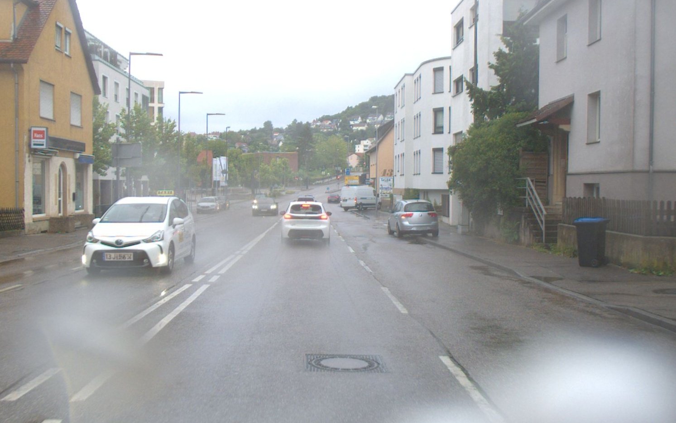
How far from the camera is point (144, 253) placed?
1502cm

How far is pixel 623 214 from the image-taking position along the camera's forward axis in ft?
55.9

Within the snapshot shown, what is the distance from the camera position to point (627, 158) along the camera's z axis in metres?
19.8

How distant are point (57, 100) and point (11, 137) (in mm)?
4053

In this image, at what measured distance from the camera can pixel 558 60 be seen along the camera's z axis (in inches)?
1001

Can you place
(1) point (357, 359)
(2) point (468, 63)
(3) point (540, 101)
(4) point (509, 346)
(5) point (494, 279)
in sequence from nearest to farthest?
(1) point (357, 359) → (4) point (509, 346) → (5) point (494, 279) → (3) point (540, 101) → (2) point (468, 63)

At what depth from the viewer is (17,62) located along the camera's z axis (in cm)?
2722

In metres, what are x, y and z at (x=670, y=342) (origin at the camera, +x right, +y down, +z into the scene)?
(3.81, 1.43, 8.56)

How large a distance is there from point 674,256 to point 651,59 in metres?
6.07

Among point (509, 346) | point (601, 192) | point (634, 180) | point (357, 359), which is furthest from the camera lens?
point (601, 192)

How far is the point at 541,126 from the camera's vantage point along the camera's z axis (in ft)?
85.1

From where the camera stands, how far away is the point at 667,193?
19325 mm

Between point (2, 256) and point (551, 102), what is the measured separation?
61.2 feet

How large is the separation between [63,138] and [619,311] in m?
27.0

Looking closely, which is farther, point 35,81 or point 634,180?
point 35,81

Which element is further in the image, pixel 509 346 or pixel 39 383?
pixel 509 346

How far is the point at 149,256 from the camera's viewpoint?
15114 mm

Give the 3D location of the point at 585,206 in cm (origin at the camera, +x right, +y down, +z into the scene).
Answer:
(641, -14, 1919)

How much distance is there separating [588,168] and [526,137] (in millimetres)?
4160

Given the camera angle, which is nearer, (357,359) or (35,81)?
(357,359)

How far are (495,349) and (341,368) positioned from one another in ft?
6.23

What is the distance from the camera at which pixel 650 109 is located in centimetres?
1927

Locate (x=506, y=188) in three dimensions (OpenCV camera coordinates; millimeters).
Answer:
(5843, -771, 25545)
